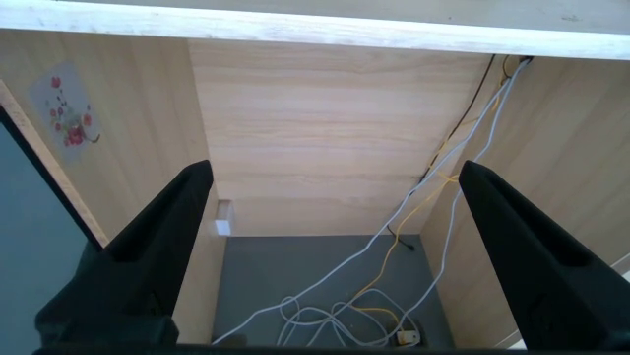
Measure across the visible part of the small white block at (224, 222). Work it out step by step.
Physical size ~ 11.5 cm
Opposite edges: (224, 200), (224, 235)
Size in the image = 235 - 200 = 35 px
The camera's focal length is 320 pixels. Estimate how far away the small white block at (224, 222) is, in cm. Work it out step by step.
Distance = focal length * physical size / size in the image = 320 * 11.5 / 35 = 105.1 cm
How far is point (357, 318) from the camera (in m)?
1.063
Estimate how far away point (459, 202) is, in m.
1.017
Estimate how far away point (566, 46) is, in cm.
23.2
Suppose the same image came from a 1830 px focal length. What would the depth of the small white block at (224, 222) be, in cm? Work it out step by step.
Distance = focal length * physical size / size in the image = 1830 * 11.5 / 35 = 601.3 cm
